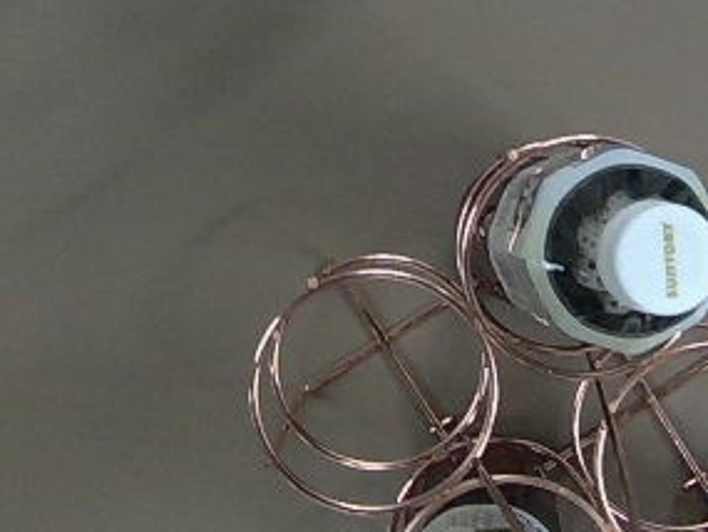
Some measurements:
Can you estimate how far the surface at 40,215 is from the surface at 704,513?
32.6 centimeters.
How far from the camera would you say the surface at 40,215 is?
52.2 centimeters.
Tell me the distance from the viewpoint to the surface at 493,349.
51.9 centimeters.
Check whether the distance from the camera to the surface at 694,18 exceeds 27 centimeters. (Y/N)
Y.
